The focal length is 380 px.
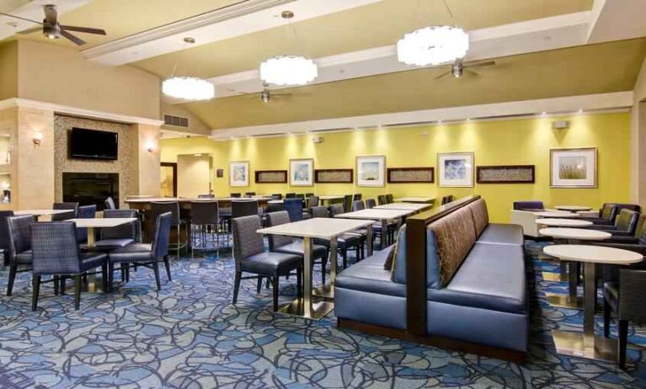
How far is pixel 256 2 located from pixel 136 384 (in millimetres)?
4682

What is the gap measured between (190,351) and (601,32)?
624 cm

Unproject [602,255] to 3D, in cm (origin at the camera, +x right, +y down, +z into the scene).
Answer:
(205, 45, 281)

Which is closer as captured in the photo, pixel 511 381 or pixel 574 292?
pixel 511 381

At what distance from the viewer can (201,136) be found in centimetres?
1308

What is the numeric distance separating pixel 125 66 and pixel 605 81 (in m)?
10.3

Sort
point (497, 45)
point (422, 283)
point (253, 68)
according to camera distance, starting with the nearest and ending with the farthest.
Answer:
point (422, 283)
point (497, 45)
point (253, 68)

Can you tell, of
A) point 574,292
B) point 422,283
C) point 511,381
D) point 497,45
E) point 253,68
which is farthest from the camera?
point 253,68

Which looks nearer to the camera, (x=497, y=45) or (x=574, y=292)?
(x=574, y=292)

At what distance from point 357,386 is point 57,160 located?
8.59 meters

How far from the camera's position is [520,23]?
5.82m

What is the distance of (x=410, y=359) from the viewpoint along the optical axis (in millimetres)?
2725

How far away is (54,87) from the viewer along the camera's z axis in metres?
7.72

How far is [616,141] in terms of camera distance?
8141 millimetres

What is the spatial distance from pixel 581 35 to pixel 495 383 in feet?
18.5

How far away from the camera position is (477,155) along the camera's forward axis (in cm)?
936

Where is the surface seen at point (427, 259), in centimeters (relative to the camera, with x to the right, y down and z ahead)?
(78, 49, 288)

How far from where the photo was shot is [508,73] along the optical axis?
7652mm

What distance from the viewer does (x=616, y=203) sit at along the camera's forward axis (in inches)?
312

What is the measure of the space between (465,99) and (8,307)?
346 inches

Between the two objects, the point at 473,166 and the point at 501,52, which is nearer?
the point at 501,52

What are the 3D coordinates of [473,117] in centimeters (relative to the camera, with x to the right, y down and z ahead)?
(357, -183, 909)

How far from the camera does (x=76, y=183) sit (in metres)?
8.61
